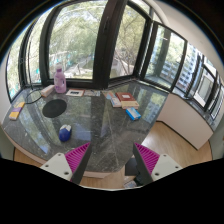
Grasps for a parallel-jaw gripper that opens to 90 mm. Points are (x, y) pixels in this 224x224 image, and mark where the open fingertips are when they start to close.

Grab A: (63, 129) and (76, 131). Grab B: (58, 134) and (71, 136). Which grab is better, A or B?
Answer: B

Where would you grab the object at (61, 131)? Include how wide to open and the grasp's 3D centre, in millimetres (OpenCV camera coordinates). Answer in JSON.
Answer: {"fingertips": [[58, 133], [72, 134]], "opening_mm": 86, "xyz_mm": [-259, 122, 425]}

